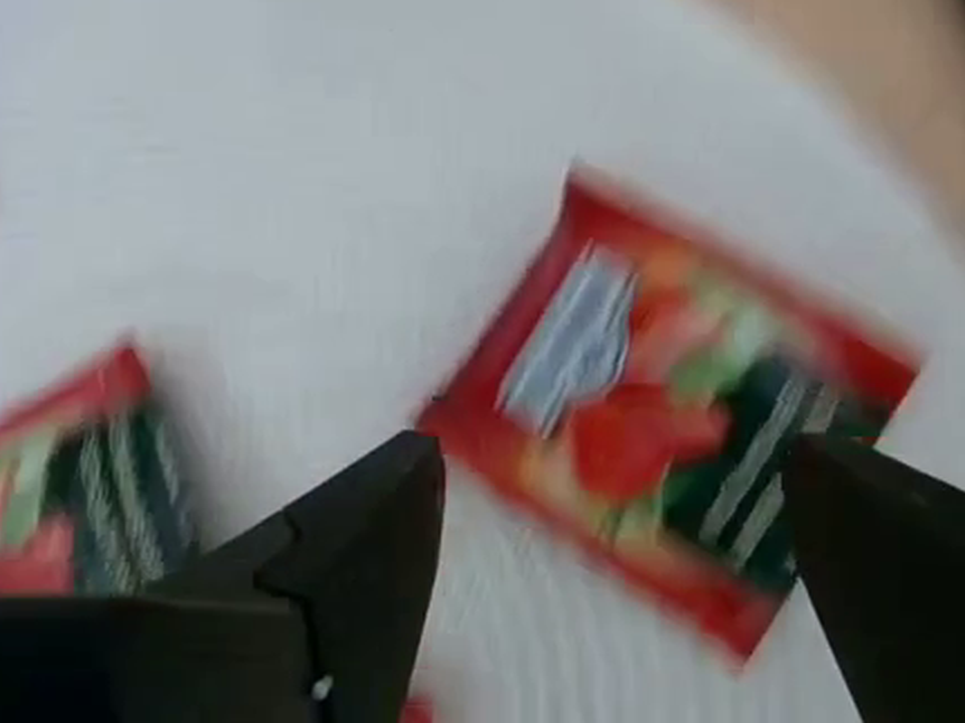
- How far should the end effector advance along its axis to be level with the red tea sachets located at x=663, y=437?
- About 1.0 inches along the axis.
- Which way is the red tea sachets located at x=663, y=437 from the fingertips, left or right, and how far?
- Roughly 0.5 inches right for the red tea sachets located at x=663, y=437.
